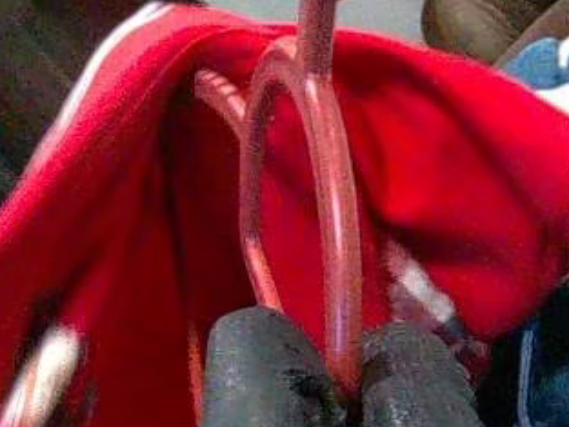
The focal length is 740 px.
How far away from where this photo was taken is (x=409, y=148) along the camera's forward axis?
231mm

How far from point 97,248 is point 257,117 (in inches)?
2.40

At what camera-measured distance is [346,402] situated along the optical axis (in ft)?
0.264

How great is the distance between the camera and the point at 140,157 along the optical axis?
17.6 cm

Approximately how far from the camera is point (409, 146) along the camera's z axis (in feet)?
0.757

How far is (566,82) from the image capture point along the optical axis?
34.0 cm

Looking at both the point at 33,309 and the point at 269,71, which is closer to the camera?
the point at 269,71

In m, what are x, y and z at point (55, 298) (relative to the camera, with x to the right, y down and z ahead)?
(-0.055, 0.021, 0.176)

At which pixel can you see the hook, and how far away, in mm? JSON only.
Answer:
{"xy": [329, 215], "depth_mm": 91}

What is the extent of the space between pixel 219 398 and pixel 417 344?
0.084 ft

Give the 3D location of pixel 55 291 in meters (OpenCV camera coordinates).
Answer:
(-0.055, 0.019, 0.175)

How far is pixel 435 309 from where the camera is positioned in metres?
0.249

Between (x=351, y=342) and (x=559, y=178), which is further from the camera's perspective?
(x=559, y=178)

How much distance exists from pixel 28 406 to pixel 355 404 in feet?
0.387

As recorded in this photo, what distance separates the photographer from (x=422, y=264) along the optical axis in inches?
9.66

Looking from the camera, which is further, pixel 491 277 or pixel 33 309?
pixel 491 277

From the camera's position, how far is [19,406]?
0.561 feet

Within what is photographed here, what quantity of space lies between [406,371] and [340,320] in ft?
0.033
